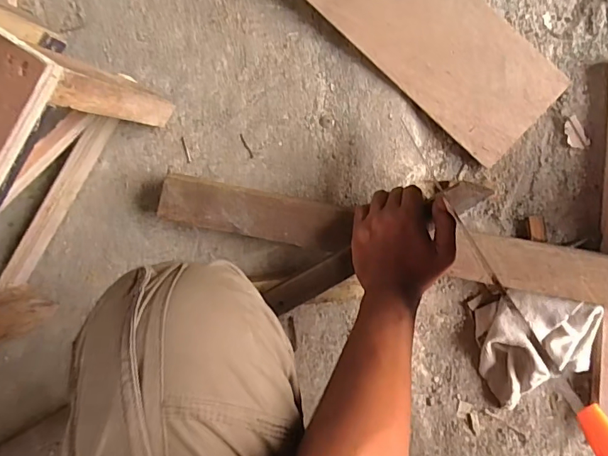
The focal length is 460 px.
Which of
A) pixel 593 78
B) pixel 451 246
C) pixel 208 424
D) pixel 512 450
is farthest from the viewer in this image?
pixel 512 450

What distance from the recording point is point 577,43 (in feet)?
1.631

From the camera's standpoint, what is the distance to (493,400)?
1.794ft

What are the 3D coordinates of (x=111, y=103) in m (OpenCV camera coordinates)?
(-0.181, -0.120, 0.442)

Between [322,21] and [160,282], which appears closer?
[160,282]

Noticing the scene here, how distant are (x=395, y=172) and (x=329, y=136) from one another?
0.090m

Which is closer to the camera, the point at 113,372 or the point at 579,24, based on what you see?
the point at 113,372

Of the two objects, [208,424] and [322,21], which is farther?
[322,21]

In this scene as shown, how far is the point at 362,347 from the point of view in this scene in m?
0.365

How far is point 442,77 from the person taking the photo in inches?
19.76

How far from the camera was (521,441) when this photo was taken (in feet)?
1.797

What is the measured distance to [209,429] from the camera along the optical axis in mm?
267

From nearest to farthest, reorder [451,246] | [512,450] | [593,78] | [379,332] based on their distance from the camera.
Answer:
[379,332]
[451,246]
[593,78]
[512,450]

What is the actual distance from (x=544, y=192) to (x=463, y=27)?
212mm

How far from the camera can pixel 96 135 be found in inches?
22.36

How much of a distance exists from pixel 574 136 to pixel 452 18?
19.6 cm

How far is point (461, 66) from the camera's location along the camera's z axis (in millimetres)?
497

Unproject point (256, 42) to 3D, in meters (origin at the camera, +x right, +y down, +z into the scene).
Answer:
(-0.055, -0.223, 0.539)

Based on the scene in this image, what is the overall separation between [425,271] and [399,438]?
174mm

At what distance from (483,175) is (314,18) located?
0.898 feet

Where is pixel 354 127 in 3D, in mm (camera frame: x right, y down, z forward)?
(62, -120, 532)

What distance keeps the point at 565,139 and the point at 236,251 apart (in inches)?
16.19

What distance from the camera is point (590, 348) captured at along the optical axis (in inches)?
19.36
